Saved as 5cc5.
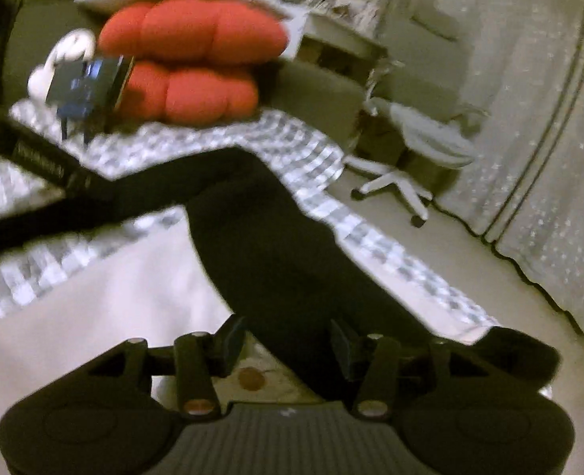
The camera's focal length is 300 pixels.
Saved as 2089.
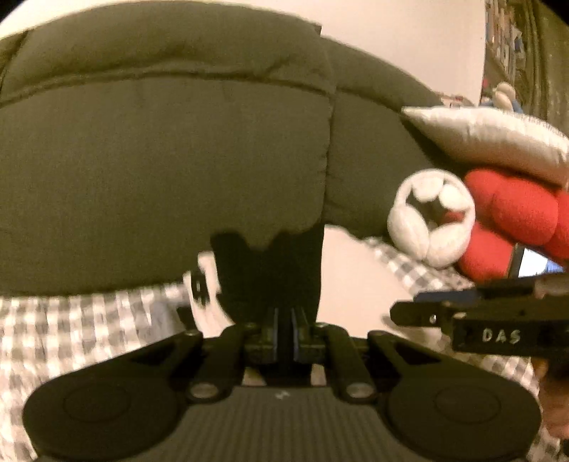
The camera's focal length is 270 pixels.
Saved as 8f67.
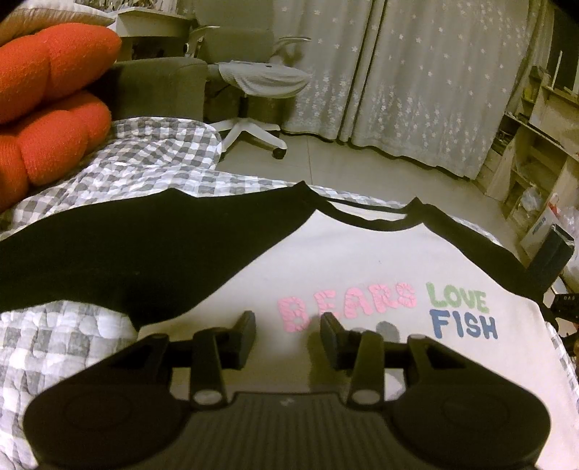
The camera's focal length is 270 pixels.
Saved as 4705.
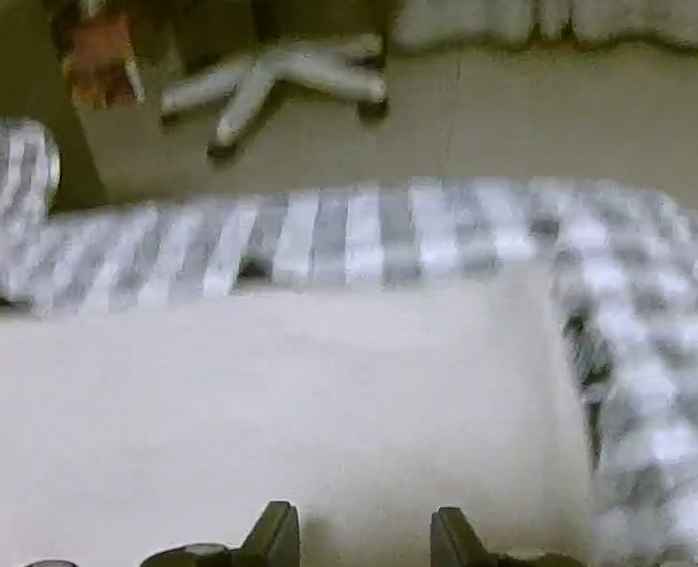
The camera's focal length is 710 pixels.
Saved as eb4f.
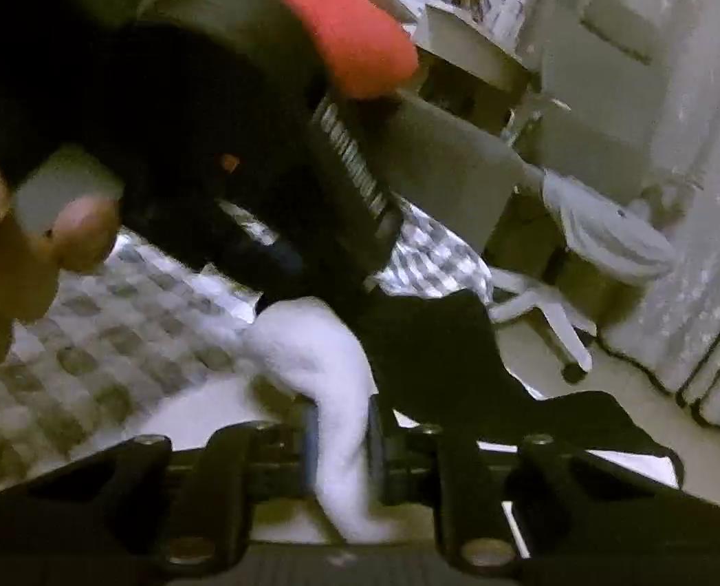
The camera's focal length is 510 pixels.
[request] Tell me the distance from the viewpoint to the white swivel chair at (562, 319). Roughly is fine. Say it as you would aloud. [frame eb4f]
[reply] Five feet.
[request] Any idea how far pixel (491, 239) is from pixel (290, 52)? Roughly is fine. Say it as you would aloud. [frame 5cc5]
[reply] Five feet.
